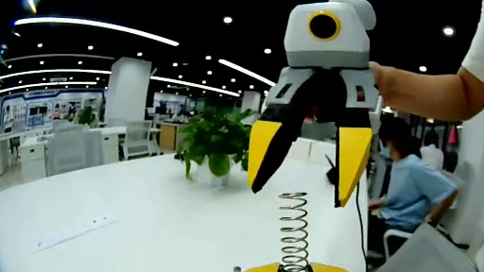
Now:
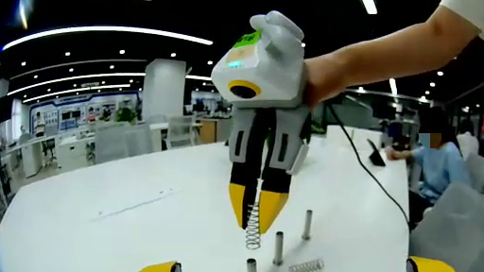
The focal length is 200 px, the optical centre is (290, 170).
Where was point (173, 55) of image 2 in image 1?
[139, 54]
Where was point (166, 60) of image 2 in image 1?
[133, 60]
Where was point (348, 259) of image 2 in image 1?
out of view
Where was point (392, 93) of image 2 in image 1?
hidden
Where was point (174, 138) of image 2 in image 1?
[131, 144]
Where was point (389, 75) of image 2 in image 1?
moved
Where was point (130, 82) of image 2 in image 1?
[97, 80]
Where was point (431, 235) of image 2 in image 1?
out of view
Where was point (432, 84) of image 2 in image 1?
hidden
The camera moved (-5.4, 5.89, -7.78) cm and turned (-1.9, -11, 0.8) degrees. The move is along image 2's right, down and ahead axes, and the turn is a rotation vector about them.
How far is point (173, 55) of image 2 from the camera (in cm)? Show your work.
In image 1: (139, 54)
Lens distortion: too large to triangulate
Depth ≈ 432.5 cm
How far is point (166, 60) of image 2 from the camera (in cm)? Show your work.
In image 1: (133, 60)
Lens distortion: too large to triangulate
Depth ≈ 425.3 cm
